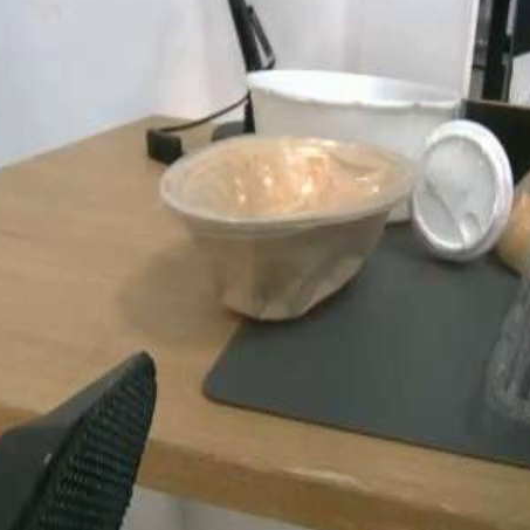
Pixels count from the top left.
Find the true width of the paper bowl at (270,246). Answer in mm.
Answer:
115
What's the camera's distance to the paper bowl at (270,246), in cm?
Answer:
30.9
